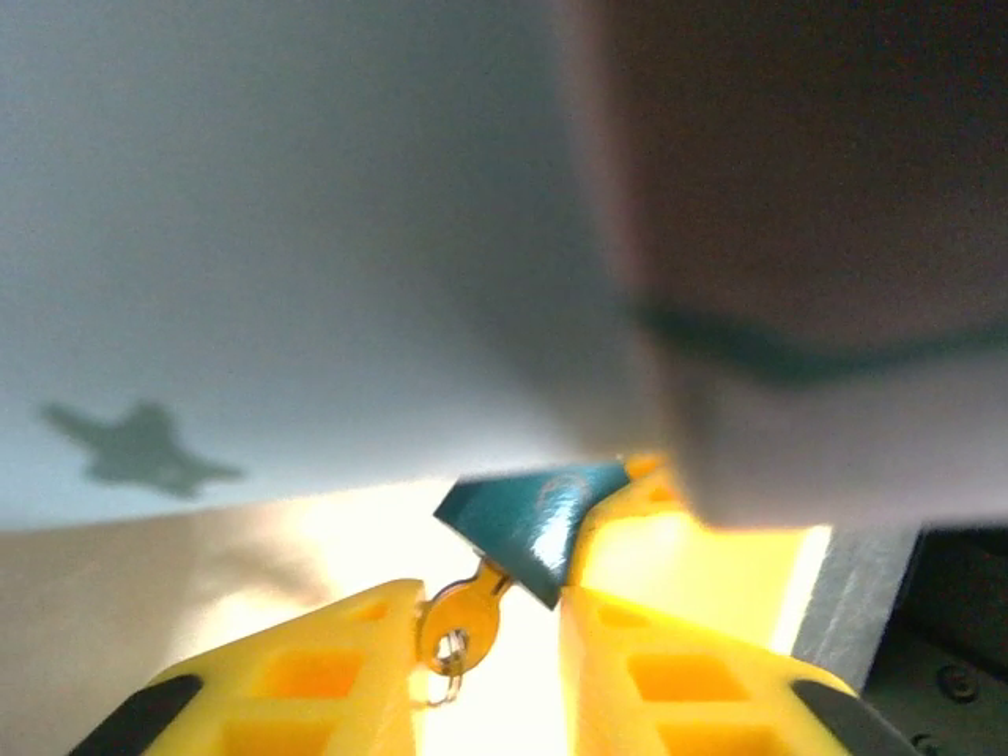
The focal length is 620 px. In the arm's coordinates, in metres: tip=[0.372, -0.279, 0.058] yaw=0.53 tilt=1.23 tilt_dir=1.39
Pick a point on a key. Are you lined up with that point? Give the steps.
Key: at (460, 626)
Spot straight below the gripper: (498, 609)
Error right in the picture ≈ -0.008 m
Error up in the picture ≈ -0.002 m
Picture right, in the arm's axes = (cos(yaw), sin(yaw)) = (cos(0.53), sin(0.53)) = (0.863, 0.506)
Picture up, in the arm's axes = (-sin(yaw), cos(yaw)) = (-0.506, 0.863)
Move = error right · picture right + error up · picture up = -0.008 · (0.863, 0.506) + (-0.002) · (-0.506, 0.863) = (-0.006, -0.006) m
Goal = tip + move = (0.372, -0.279) + (-0.006, -0.006) = (0.366, -0.285) m
Length of the move = √((-0.006)² + (-0.006)²) = 0.008 m
Lined up (within 0.02 m)? 0.008 < 0.02, so yes
